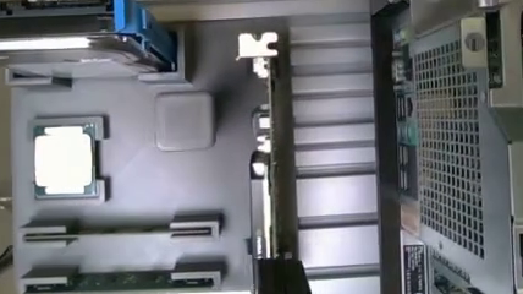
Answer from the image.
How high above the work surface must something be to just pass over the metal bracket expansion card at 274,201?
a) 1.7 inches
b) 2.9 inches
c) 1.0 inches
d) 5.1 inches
d) 5.1 inches
